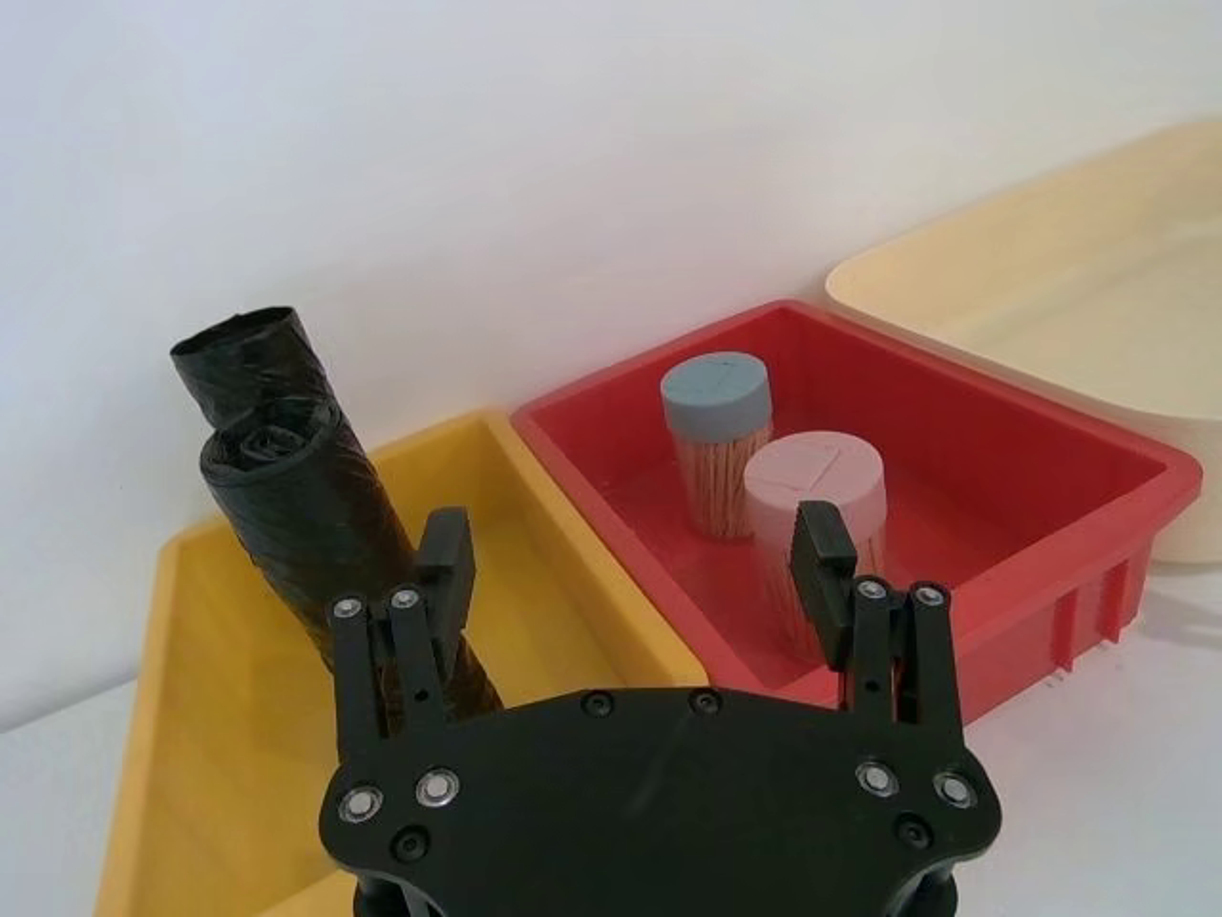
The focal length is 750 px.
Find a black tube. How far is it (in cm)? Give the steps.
Location: (239, 363)
Edges: (184, 382), (309, 348)
Apparent size = √((309 − 184)² + (382 − 348)²) = 130 px
Physical size ≈ 4.8 cm
Depth = focal length × physical size / apparent size = 750 × 4.8 / 130 = 27.7 cm
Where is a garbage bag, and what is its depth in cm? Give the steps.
Location: (306, 516)
Edges: (229, 520), (364, 452)
Apparent size = √((364 − 229)² + (520 − 452)²) = 151 px
Physical size ≈ 4.0 cm
Depth = focal length × physical size / apparent size = 750 × 4.0 / 151 = 19.9 cm
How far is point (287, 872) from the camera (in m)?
0.29
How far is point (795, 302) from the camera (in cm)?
45.2
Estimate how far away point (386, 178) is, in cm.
34.4
